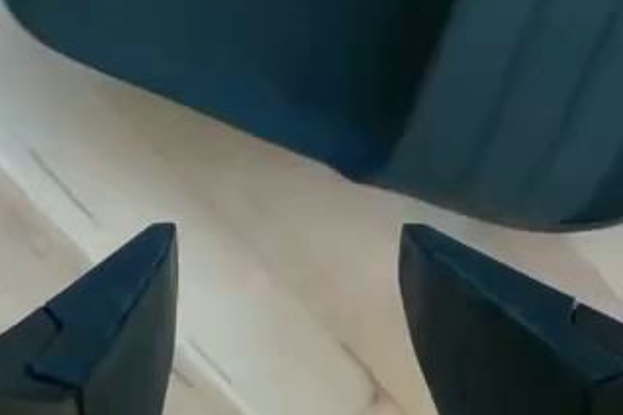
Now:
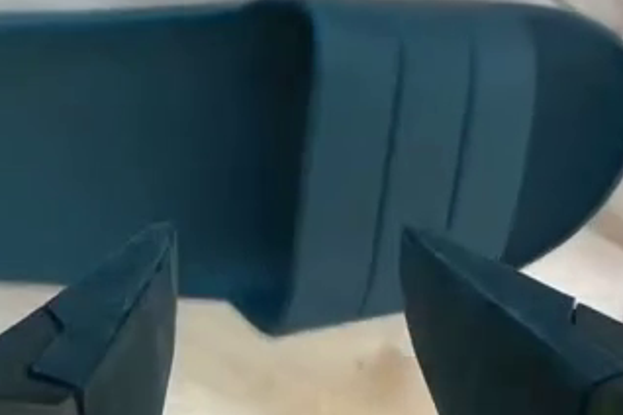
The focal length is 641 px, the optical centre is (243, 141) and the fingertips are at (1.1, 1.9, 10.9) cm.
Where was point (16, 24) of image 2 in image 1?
out of view
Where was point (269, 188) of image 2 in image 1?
[397, 67]
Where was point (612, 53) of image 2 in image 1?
out of view
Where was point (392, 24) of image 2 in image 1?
out of view
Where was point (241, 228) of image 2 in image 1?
[361, 98]
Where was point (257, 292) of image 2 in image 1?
[359, 157]
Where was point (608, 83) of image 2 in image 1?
out of view
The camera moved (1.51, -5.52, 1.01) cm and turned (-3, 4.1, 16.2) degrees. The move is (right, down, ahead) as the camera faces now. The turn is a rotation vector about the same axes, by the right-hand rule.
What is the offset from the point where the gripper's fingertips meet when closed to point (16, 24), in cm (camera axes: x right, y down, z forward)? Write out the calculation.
In image 1: out of view, so can't triangulate
Estimated depth ≈ 16.5 cm
Right of the camera = (x - centre x) * depth / focal length = (16 - 243) * 16.5 / 641 = -5.8 cm
Down from the camera = (y - centre y) * depth / focal length = (24 - 141) * 16.5 / 641 = -3.0 cm
From the fingertips = (right, down, depth) - fingertips = (-5.8, -3.0, 16.5) - (1.1, 1.9, 10.9) = (-6.9, -4.9, 5.6) cm
Between the fingers? no
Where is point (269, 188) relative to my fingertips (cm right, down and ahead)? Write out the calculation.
In image 1: (397, 67)
Lens distortion: small
Without the rotation = (397, 67) rotated by (3, -4.1, -16.2) degrees = (320, 1)
Parallax in y = 1 - 188 = -187 px
Pixels from centre = 1 - 141 = -140 px
Depth = (focal length * move down - pixels from centre * move ahead) / parallax = (641 * (-5.52) - (-140) * 1.01) / (-187) = (-3538.32 - (-141.4)) / (-187) = -3396.92 / (-187) = 18.2 cm
Right of the camera = (x - centre x) * depth / focal length = (269 - 243) * 18.2 / 641 = 0.7 cm
Down from the camera = (y - centre y) * depth / focal length = (188 - 141) * 18.2 / 641 = 1.3 cm
From the fingertips = (right, down, depth) - fingertips = (0.7, 1.3, 18.2) - (1.1, 1.9, 10.9) = (-0.4, -0.6, 7.3) cm
Between the fingers? no
